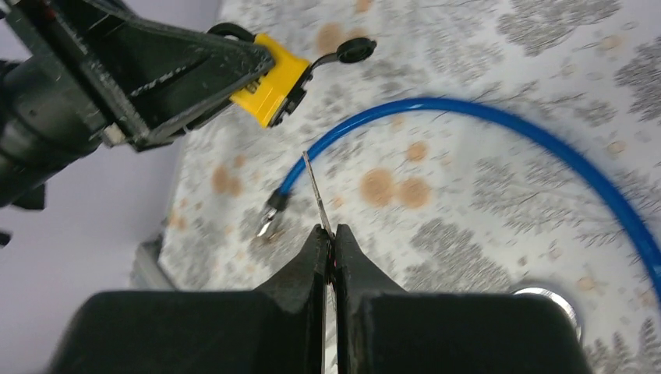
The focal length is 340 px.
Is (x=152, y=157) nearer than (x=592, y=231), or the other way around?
(x=592, y=231)

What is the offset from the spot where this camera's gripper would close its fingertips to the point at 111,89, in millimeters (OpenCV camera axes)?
(-112, -70, 20)

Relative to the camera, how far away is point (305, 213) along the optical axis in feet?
1.33

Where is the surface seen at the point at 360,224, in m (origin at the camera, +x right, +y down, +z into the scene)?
(0.028, 0.036, 0.356)

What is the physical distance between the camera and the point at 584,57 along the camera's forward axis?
0.24 metres

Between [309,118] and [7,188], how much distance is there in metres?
0.28

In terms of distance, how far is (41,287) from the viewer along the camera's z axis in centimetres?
61.0

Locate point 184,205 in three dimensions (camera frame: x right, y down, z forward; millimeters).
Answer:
(-261, 25, 586)

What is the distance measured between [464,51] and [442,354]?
1.019ft

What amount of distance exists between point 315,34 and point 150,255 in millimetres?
549

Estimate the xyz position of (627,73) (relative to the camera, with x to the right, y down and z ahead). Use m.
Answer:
(0.197, -0.079, 0.223)

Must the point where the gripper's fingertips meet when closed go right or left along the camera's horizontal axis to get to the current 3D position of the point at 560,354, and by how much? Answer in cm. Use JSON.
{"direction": "right", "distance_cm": 2.2}

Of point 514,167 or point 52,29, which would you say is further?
point 514,167

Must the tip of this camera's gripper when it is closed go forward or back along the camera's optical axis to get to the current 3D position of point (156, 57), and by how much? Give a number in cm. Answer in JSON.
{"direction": "forward", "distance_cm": 3.2}

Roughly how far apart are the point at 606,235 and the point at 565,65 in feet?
0.41

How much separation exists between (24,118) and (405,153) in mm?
277

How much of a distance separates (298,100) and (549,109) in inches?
7.44

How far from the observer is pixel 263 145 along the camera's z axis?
0.46m

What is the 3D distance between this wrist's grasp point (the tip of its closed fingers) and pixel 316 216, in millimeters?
246

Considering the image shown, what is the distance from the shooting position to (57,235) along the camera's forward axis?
58.9 centimetres

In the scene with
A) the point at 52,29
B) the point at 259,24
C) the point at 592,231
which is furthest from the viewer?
the point at 259,24

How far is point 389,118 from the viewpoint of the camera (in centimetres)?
33.6

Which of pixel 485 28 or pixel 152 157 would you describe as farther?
pixel 152 157

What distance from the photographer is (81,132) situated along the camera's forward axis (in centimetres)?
19.2

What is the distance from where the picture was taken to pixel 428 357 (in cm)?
3.1

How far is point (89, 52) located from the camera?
0.543 ft

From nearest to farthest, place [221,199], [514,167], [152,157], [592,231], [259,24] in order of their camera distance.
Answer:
[592,231] < [514,167] < [259,24] < [221,199] < [152,157]
